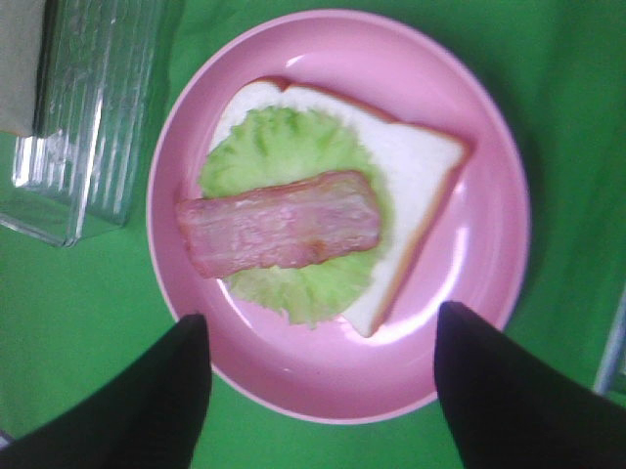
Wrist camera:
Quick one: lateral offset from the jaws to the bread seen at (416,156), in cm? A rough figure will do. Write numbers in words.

five centimetres right

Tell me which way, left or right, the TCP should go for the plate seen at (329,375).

right

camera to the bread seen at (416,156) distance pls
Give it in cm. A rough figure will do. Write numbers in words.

twenty-three centimetres

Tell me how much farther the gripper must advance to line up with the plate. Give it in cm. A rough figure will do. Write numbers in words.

twelve centimetres

